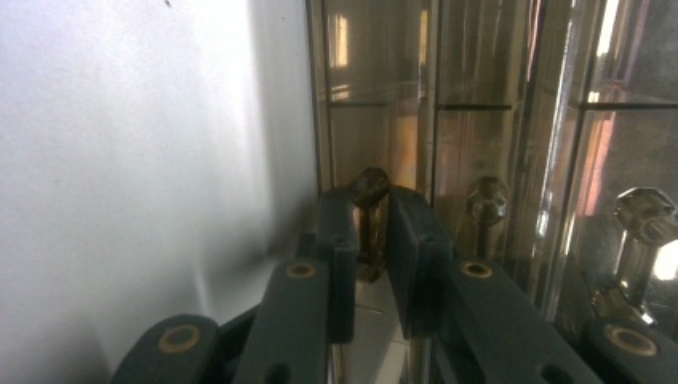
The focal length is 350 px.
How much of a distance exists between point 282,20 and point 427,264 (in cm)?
7.1

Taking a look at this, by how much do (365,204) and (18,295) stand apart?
0.222 ft

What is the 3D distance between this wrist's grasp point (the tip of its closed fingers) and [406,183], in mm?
24

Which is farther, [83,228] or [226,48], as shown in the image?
[226,48]

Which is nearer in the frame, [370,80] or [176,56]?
[176,56]

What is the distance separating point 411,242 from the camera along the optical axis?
0.237 ft

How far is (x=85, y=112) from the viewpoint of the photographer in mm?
51

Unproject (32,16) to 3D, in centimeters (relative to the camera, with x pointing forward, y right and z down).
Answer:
(4.5, -4.0, -2.3)

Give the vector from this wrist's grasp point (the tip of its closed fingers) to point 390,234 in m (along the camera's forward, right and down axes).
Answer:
(-0.024, 0.004, 0.004)

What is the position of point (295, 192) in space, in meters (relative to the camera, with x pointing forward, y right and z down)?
(0.090, -0.011, 0.000)

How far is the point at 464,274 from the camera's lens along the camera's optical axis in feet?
0.219

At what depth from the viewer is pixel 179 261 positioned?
71 millimetres

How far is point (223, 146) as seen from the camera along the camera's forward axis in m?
0.078

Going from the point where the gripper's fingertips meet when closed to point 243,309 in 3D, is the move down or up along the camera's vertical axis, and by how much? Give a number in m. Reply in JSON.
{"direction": "down", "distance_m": 0.023}

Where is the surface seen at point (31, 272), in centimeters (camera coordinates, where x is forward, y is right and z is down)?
(4.8, -4.3, 1.1)

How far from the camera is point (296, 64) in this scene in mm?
89

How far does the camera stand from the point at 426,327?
0.246ft

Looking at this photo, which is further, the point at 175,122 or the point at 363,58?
the point at 363,58

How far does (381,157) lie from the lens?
93 mm

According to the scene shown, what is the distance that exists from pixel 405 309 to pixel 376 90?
5.3 centimetres

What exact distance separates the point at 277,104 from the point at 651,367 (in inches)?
3.51

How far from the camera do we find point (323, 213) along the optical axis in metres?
0.082

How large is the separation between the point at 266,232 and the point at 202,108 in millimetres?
34

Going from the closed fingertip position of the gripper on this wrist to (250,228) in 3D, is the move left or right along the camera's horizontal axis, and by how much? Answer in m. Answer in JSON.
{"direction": "left", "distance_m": 0.032}

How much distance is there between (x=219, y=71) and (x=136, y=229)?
0.119ft
